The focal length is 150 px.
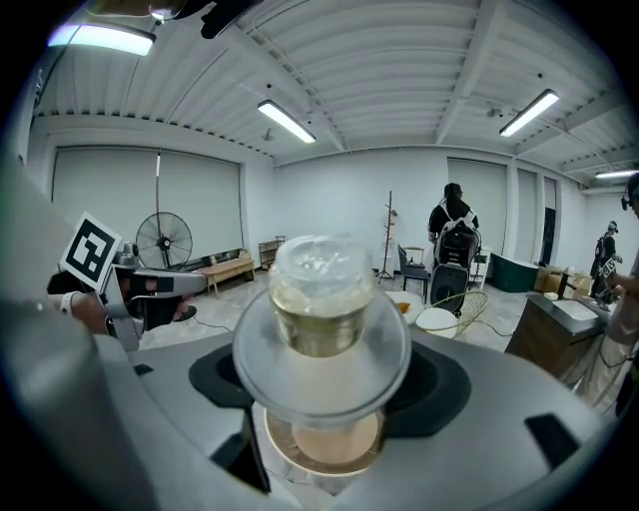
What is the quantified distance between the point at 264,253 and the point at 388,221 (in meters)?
2.929

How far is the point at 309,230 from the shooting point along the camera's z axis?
3.718 m

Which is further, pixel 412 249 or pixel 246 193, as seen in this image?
pixel 246 193

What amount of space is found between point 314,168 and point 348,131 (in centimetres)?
122.4

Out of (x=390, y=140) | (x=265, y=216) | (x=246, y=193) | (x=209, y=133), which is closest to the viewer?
(x=209, y=133)

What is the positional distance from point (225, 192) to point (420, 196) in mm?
4038

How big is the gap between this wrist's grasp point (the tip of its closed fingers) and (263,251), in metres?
3.823

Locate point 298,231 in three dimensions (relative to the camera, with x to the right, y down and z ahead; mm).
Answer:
(-644, -600, 3832)

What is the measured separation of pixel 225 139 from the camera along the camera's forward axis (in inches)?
89.38

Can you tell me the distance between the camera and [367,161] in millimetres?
2876

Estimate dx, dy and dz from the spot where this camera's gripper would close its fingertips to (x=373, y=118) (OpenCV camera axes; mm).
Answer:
(838, -2287, 1814)

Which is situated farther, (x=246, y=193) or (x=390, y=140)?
(x=246, y=193)

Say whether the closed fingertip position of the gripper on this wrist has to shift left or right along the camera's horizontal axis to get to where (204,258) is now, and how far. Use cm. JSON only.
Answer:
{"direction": "left", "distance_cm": 231.4}

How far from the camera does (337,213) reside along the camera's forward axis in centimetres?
336.3

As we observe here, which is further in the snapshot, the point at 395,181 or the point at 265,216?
the point at 265,216

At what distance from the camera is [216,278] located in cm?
214.9

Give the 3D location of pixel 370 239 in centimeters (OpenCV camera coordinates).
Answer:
(103.3, -33.2, 318.7)

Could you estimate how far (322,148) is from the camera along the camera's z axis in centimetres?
302.2

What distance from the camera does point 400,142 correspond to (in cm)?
238.7

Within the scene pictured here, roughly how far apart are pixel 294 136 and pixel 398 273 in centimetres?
361.1

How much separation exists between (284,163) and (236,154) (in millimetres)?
1214

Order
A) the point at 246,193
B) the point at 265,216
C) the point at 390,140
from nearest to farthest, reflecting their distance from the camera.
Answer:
the point at 390,140 → the point at 246,193 → the point at 265,216

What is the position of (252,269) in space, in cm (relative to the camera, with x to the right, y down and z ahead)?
(-143.9, 31.7, 289.9)

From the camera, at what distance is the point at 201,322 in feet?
5.111

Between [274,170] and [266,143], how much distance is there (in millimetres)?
940

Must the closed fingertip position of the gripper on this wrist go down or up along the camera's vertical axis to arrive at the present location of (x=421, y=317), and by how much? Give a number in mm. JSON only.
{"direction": "down", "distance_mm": 428}

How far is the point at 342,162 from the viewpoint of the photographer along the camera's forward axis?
10.115 feet
